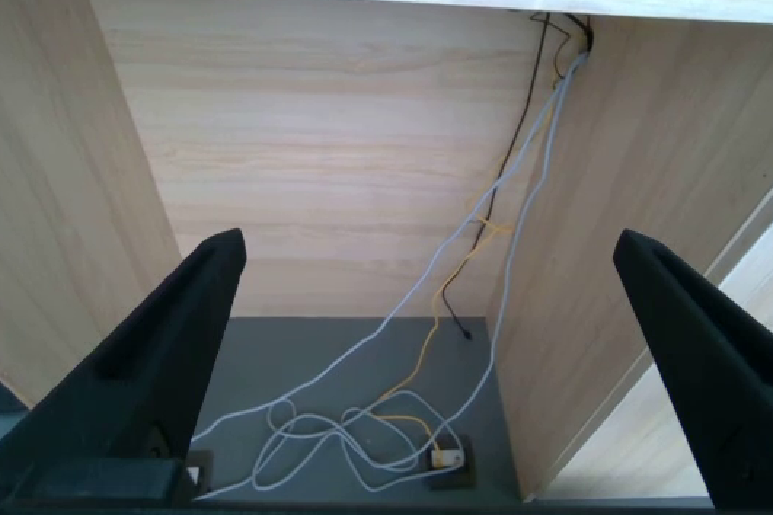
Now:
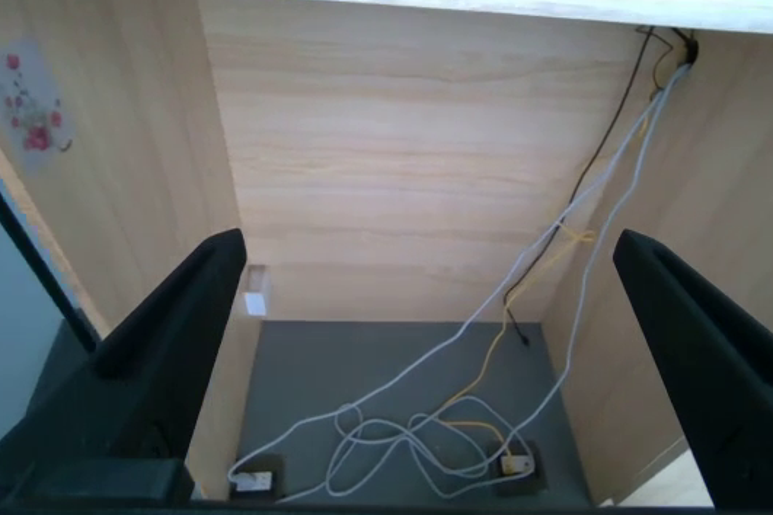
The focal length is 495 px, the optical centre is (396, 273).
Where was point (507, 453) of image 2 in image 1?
[435, 446]
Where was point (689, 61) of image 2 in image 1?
[587, 49]
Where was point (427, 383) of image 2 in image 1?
[363, 377]
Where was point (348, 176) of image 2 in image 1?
[267, 170]
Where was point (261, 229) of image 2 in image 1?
[190, 224]
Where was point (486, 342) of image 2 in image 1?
[423, 337]
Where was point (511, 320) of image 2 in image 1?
[451, 315]
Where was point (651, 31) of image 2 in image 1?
[547, 19]
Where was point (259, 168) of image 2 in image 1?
[177, 162]
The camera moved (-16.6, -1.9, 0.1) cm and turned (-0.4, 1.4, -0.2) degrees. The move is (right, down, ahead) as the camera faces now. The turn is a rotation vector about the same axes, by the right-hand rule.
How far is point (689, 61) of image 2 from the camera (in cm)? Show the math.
In image 1: (587, 49)
Lens distortion: small
Corrected for the turn = (587, 49) rotated by (0.4, -1.4, 0.2) degrees = (575, 48)
Parallax in x = 575 - 689 = -114 px
Pixels from centre = 575 - 396 = 179 px
Depth = (focal length * move right - pixels from centre * move ahead) / parallax = (495 * (-16.6) - 179 * 0.1) / (-114) = (-8217 - 17.9) / (-114) = -8234.9 / (-114) = 72.2 cm
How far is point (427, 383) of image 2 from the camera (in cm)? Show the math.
In image 1: (363, 377)
Lens distortion: small
Corrected for the turn = (363, 377) rotated by (0.4, -1.4, 0.2) degrees = (351, 373)
Parallax in x = 351 - 427 = -76 px
Pixels from centre = 351 - 396 = -45 px
Depth = (focal length * move right - pixels from centre * move ahead) / parallax = (495 * (-16.6) - (-45) * 0.1) / (-76) = (-8217 - (-4.5)) / (-76) = -8212.5 / (-76) = 108.1 cm
